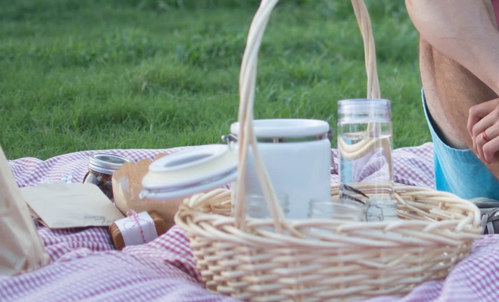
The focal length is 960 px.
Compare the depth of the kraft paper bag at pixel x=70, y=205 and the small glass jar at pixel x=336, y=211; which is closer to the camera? The small glass jar
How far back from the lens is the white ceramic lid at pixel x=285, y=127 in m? 1.33 m
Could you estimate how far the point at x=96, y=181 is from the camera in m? 1.79 m
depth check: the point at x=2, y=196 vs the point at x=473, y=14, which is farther The point at x=473, y=14
